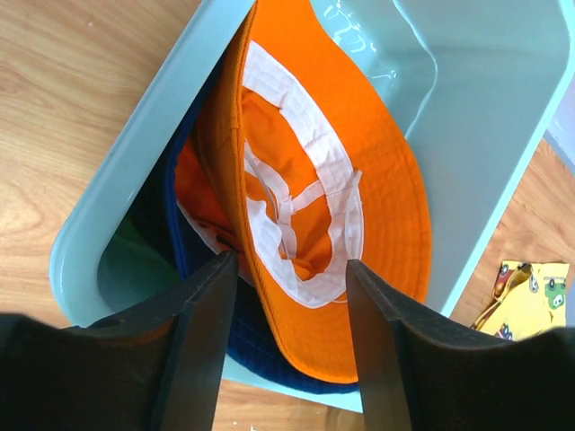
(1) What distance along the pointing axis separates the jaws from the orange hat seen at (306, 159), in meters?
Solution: 0.149 m
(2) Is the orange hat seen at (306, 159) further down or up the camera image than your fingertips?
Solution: up
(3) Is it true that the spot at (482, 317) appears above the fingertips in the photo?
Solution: no
